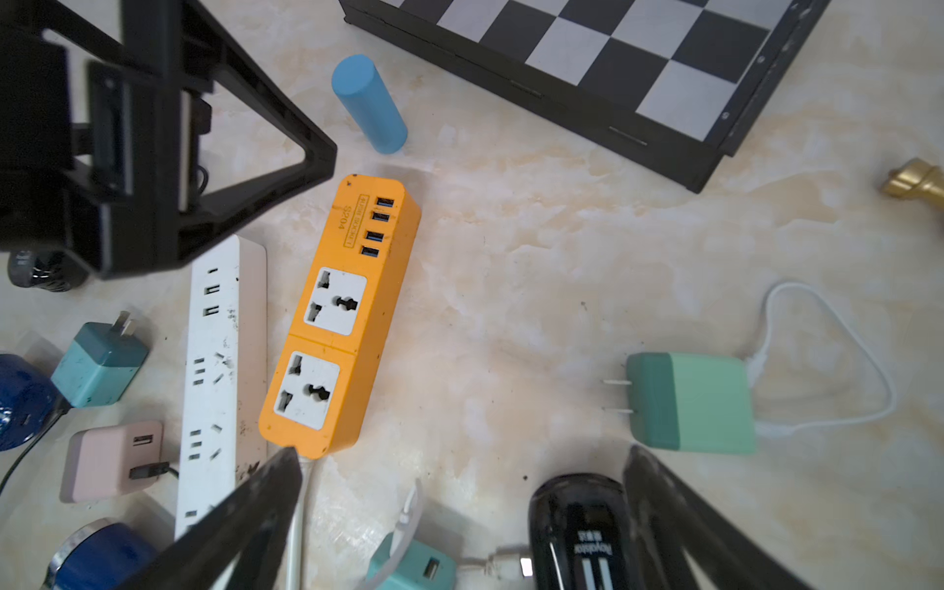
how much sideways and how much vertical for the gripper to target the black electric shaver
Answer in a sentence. Jog 51 mm to the right and 69 mm down.
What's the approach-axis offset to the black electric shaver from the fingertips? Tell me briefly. Approximately 23 mm.
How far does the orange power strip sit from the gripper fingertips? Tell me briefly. Roughly 125 mm.
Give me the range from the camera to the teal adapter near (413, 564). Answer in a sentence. I'd estimate 162 mm.
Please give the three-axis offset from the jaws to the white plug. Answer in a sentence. Travel 26 mm to the right, 115 mm down and 32 mm forward.
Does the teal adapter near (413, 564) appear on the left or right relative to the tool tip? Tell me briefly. Confirmed: left.
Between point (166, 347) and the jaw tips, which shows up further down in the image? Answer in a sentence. The jaw tips are further down in the image.
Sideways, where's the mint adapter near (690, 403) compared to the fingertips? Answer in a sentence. My estimate is 106 mm to the right.
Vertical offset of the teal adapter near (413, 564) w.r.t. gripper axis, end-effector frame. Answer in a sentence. I'd say 100 mm down.
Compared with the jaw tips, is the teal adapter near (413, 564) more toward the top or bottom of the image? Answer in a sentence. The teal adapter near (413, 564) is closer to the bottom edge than the jaw tips.
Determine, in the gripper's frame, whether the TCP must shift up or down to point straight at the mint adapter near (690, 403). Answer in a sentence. In the gripper's frame, the vertical direction toward the mint adapter near (690, 403) is down.
